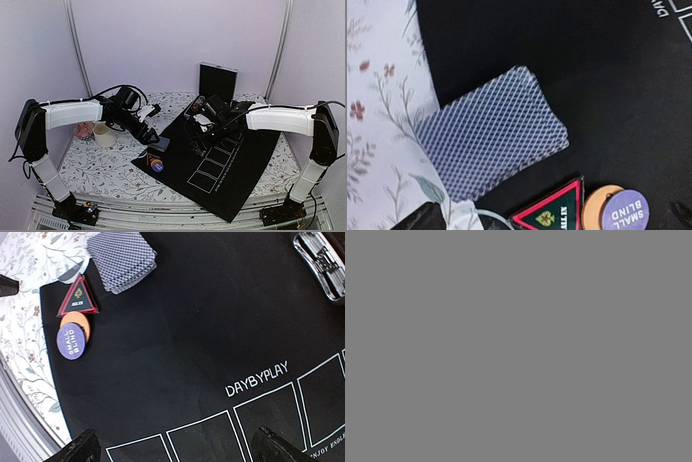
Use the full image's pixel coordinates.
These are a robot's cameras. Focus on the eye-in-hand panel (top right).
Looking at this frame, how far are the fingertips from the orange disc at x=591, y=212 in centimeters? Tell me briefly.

roughly 11.0 cm

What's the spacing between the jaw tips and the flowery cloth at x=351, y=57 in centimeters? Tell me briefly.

21.8 cm.

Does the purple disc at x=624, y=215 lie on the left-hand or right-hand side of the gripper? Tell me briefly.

Right, judging by the image.

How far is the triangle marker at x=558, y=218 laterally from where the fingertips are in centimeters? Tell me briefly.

My estimate is 0.4 cm right.

